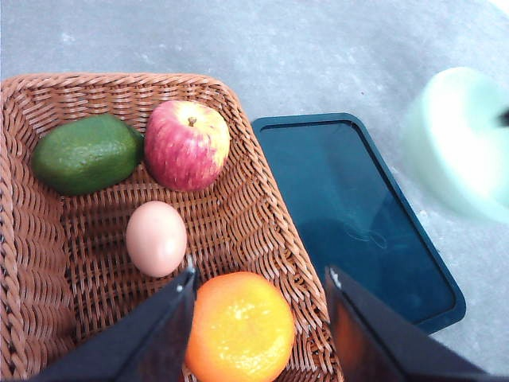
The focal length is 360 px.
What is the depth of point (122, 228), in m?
0.30
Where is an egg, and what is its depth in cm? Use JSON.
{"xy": [156, 236], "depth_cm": 26.3}
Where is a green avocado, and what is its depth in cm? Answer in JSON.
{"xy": [91, 153], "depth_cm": 26.8}
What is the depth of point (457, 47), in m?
0.71
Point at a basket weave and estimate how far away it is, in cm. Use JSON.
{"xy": [71, 282], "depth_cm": 26.4}
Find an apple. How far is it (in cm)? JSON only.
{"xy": [186, 134], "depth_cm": 28.0}
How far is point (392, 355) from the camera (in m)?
0.08
